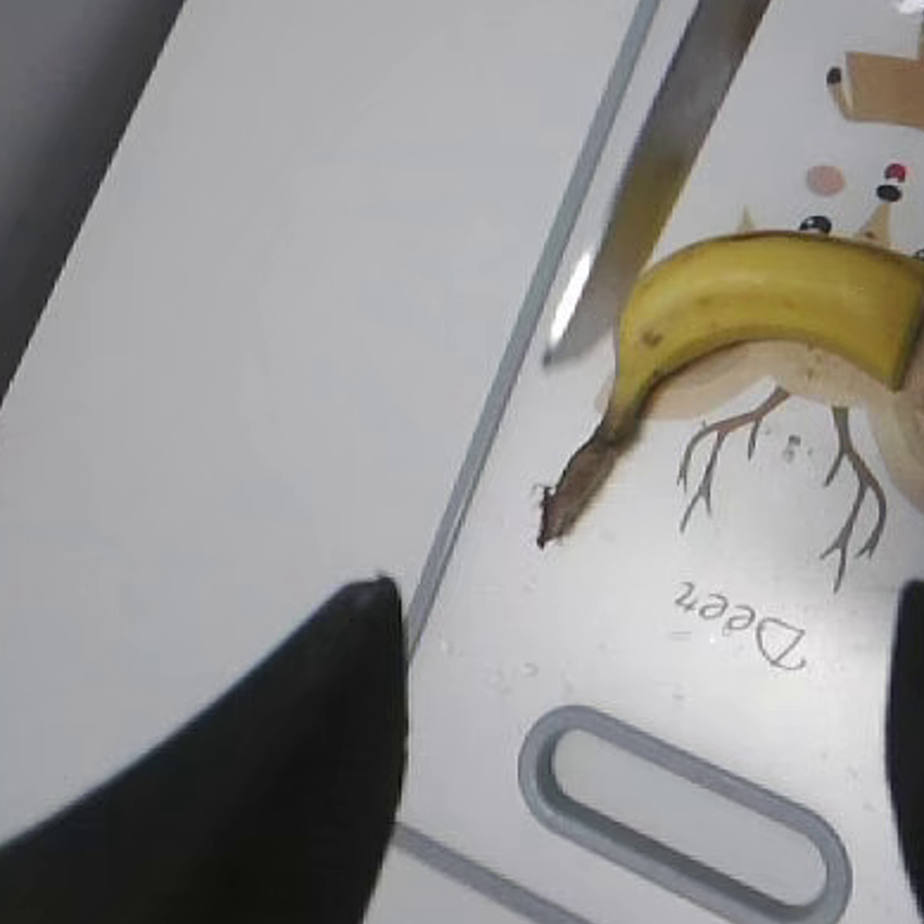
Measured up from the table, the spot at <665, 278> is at 33mm.
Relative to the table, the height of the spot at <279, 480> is 0mm.
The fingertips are 269mm off the table.
